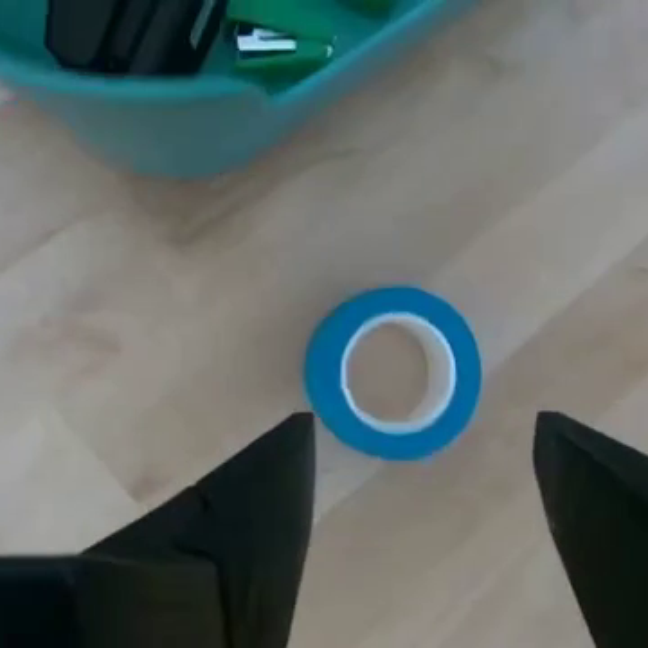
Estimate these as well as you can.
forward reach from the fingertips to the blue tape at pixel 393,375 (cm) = 11
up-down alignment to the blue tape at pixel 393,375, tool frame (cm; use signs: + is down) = 4
